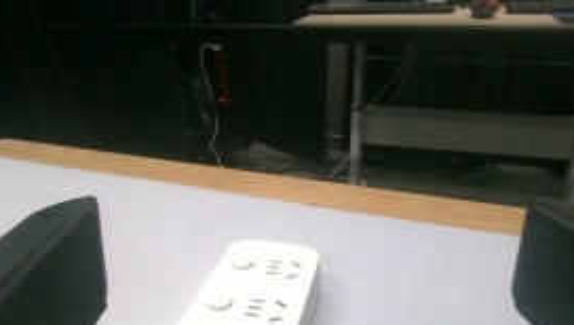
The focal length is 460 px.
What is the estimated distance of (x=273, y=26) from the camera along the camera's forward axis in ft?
3.91

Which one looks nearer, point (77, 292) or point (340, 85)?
point (77, 292)

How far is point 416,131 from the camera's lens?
1.86 metres

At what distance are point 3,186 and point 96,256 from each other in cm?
52.0

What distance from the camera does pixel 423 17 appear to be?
4.289 ft

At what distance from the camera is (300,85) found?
2.09 meters

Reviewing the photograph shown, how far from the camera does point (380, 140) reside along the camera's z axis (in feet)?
6.28

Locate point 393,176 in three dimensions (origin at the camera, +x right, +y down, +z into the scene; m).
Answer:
(0.463, 0.062, 2.049)

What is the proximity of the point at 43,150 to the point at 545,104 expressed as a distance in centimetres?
181.7

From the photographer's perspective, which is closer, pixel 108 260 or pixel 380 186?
pixel 108 260

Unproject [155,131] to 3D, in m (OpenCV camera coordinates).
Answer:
(-0.531, -0.122, 1.818)

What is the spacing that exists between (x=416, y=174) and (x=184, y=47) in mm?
1133

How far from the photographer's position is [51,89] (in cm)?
154.5

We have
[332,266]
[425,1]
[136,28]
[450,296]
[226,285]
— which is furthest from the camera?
[425,1]

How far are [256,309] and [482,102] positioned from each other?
1.87 metres

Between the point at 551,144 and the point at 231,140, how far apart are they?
1.36 meters

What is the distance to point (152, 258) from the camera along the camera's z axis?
37.9 cm

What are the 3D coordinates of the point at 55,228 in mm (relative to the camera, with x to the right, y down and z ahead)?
(-39, 11, 74)

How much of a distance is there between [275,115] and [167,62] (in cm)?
64.8

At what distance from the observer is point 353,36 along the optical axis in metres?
1.16

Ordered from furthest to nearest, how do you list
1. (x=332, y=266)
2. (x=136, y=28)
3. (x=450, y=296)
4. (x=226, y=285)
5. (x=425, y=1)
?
(x=425, y=1)
(x=136, y=28)
(x=332, y=266)
(x=450, y=296)
(x=226, y=285)

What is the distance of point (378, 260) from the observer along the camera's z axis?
37.9 cm

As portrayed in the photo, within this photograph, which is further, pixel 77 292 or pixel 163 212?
pixel 163 212
